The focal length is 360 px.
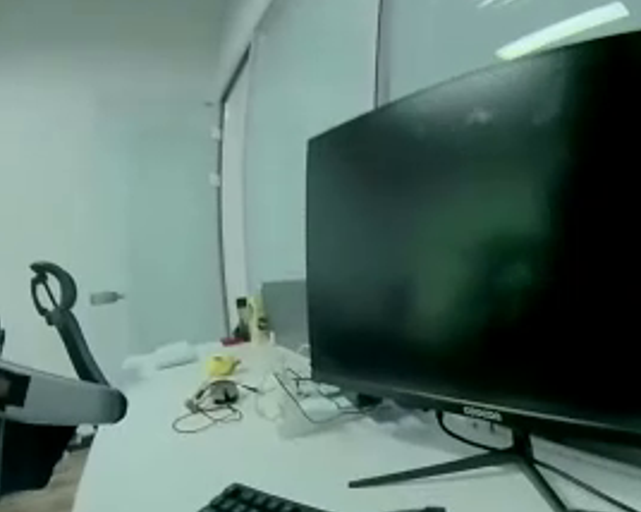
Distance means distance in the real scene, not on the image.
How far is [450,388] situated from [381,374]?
0.10m

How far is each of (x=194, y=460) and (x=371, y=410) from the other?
1.028ft

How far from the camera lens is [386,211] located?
430mm

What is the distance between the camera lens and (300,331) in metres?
1.23

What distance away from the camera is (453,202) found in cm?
35.0

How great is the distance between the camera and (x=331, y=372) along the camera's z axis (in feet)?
1.68

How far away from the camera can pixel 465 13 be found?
0.59 metres

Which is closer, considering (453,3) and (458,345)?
(458,345)

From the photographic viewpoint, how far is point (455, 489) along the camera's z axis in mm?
342

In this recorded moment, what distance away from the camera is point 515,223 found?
291 millimetres

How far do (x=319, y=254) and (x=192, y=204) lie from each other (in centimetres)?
254.7

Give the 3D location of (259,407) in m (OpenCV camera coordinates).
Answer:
(-0.142, 0.305, 0.764)

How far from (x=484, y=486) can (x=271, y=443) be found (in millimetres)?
359

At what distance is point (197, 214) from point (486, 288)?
2791 millimetres

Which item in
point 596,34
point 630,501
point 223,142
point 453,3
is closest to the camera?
point 630,501

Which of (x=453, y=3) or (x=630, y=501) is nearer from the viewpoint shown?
(x=630, y=501)

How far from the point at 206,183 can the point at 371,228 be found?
2.67 m

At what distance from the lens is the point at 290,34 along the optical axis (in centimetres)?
149.5

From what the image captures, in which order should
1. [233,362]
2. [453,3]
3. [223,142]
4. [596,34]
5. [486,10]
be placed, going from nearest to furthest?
[596,34]
[486,10]
[453,3]
[233,362]
[223,142]

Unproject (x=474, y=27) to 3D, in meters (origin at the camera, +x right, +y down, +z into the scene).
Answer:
(0.227, -0.414, 0.569)

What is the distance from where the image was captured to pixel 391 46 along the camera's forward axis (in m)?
0.81

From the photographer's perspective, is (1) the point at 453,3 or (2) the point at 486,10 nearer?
(2) the point at 486,10

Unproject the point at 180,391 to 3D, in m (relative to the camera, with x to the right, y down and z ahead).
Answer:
(-0.385, 0.332, 0.982)
